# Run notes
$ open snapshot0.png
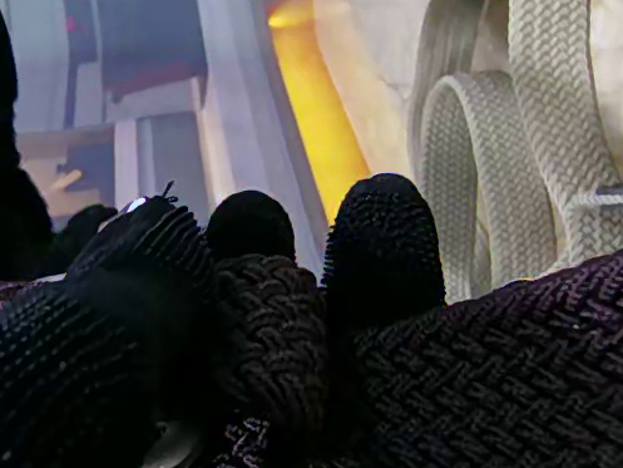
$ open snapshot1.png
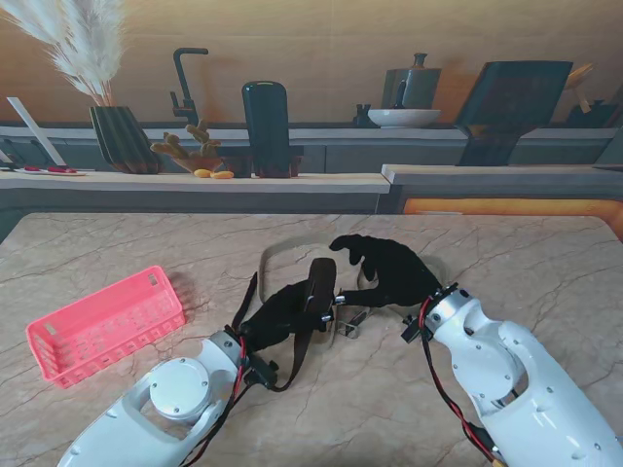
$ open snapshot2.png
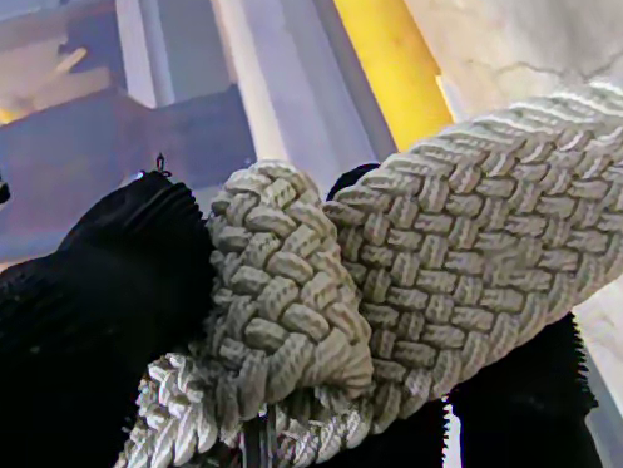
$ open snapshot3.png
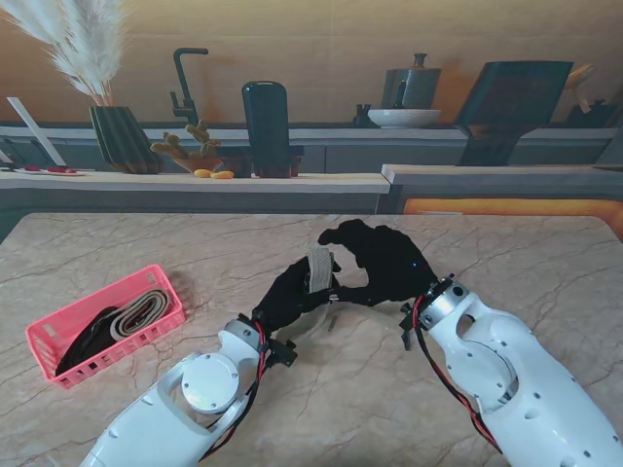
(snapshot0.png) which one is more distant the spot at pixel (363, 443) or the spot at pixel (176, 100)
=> spot at pixel (176, 100)
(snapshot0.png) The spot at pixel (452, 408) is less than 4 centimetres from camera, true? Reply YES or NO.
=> NO
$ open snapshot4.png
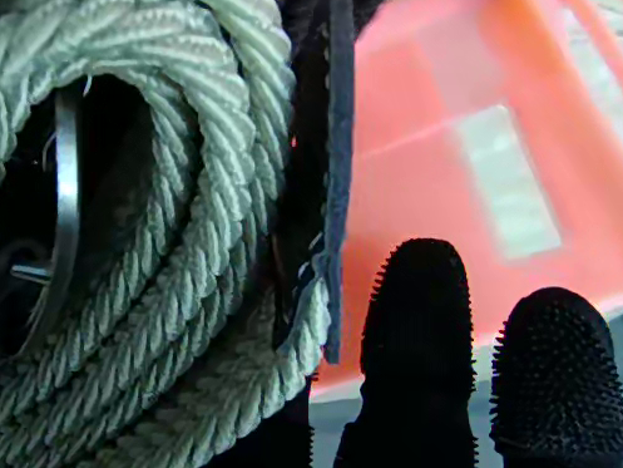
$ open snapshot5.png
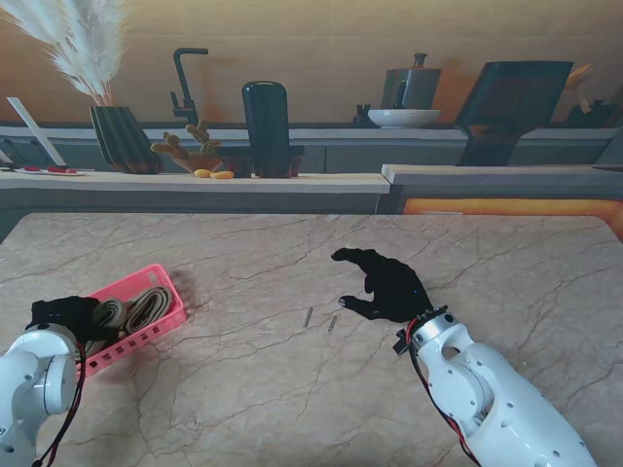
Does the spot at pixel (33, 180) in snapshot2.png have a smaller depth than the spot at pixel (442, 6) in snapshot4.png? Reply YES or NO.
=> NO
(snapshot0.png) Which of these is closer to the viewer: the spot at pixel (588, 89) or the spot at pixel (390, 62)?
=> spot at pixel (588, 89)
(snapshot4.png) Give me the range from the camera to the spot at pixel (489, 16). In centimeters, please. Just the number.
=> 16.7
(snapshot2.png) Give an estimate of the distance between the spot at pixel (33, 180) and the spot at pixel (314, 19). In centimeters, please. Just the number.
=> 30.8
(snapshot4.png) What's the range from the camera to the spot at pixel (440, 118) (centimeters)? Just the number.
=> 16.7
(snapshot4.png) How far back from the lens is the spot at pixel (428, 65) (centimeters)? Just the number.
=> 16.8
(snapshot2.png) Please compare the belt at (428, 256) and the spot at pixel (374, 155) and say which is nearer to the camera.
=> belt at (428, 256)
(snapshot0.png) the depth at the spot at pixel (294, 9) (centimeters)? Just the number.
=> 93.4
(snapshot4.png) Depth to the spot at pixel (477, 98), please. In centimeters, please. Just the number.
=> 16.7
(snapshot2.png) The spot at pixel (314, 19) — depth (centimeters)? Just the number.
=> 67.9
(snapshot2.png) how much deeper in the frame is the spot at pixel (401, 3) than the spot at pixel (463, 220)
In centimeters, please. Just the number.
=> 55.8
